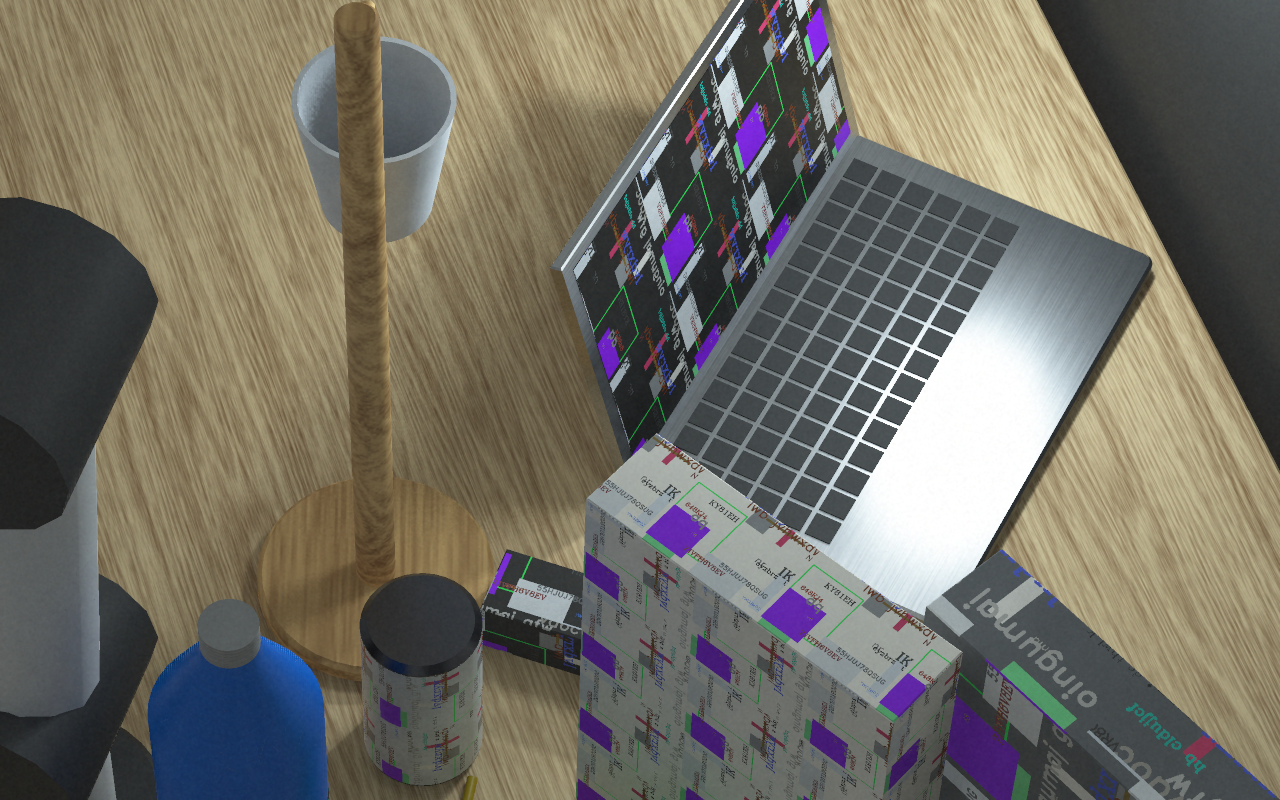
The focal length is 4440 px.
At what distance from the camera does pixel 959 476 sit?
258.1cm

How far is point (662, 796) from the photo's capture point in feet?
7.773

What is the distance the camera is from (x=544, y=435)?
8.545 ft

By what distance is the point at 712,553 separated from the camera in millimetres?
2193

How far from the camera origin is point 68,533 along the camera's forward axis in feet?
6.989

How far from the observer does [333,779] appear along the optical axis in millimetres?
2464

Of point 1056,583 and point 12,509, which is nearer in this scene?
point 12,509

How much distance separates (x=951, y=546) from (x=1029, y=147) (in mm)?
312

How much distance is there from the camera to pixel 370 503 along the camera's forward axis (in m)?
2.454

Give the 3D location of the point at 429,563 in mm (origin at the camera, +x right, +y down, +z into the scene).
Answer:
(-120, 93, 2533)

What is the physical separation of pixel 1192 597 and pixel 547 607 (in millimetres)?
374

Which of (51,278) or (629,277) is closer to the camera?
(51,278)

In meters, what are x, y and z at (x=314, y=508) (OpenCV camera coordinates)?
(-0.187, 0.062, 2.553)

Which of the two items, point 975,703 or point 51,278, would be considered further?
point 975,703

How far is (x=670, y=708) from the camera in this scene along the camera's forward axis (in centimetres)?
229.5

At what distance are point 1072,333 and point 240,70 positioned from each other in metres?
0.545

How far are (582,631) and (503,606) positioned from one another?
186 mm

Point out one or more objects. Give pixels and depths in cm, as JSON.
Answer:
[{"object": "can", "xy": [422, 678], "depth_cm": 236.8}, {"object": "cup", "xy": [406, 131], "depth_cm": 235.9}]
